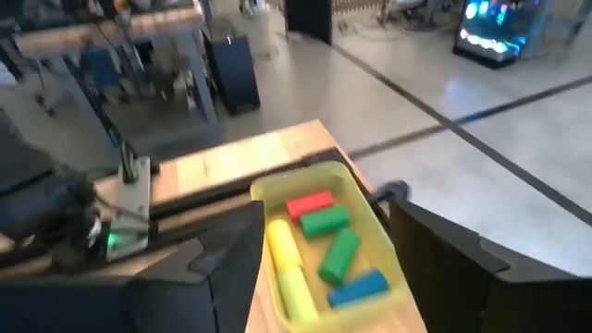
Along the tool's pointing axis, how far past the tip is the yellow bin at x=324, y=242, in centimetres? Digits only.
22.0
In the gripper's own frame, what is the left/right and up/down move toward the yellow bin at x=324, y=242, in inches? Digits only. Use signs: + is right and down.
+1.0, +6.6
